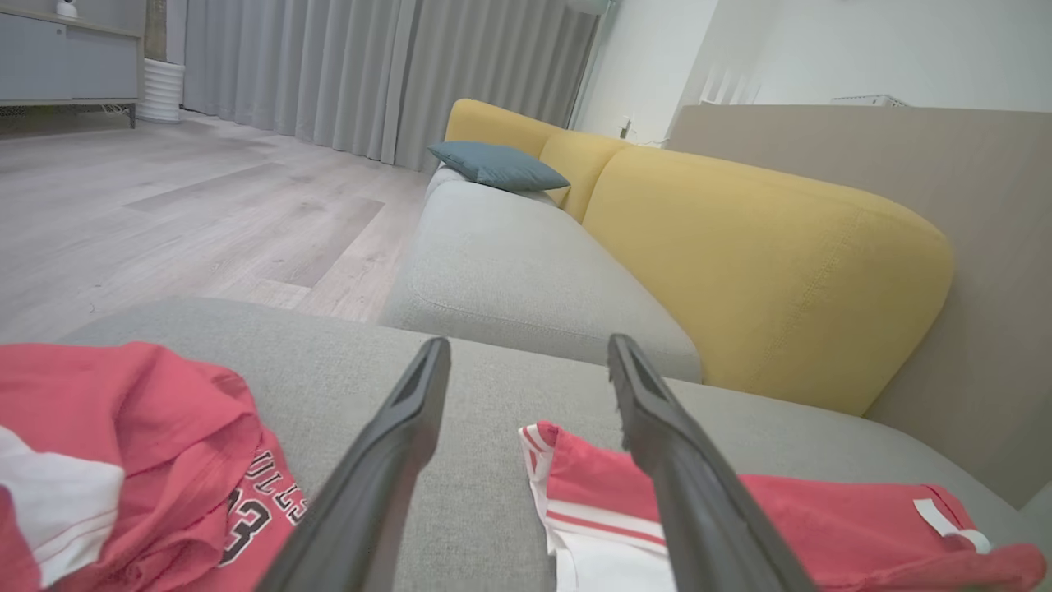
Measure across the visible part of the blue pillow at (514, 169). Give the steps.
Real size ≈ 64.9 cm
Edges: (428, 147), (569, 184)
Apparent size = √((569 - 428)² + (184 - 147)²) = 146 px
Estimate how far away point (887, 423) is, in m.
0.72
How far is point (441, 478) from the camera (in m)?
0.26
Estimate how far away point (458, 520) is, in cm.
23.8
